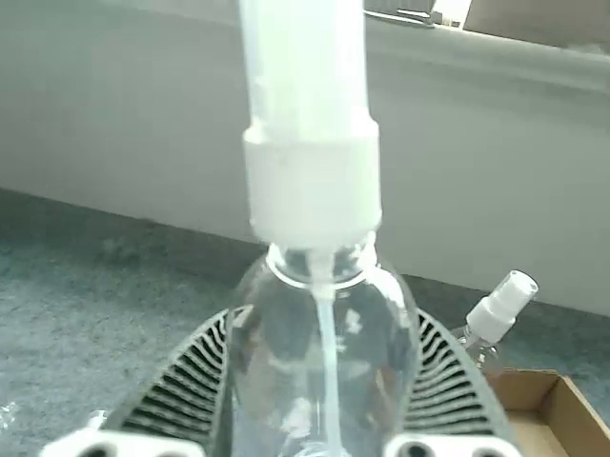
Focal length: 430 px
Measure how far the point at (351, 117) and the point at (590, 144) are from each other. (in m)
Approx. 0.455 m

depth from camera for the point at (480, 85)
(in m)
Approx. 0.416 m

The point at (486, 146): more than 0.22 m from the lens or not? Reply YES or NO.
YES

